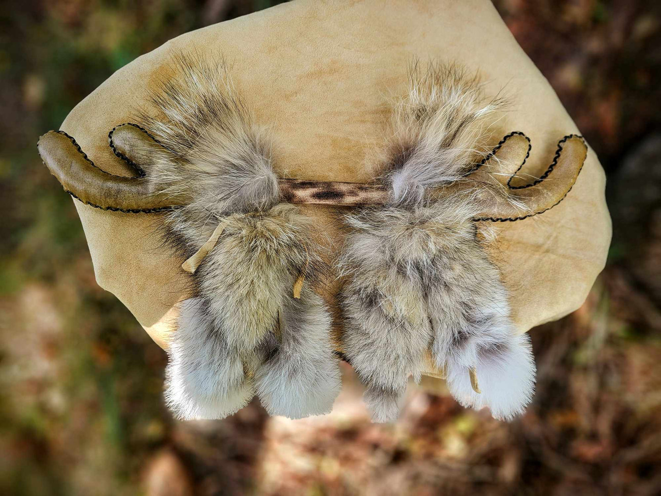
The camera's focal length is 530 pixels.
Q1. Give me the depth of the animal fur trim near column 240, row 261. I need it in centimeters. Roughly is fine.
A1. 43

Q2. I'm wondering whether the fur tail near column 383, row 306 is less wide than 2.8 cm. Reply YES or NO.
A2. NO

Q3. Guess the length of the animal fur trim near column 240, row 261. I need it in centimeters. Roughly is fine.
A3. 31

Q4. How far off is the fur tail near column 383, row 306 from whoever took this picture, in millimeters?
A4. 453

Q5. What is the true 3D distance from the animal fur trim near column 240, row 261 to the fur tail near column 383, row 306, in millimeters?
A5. 127

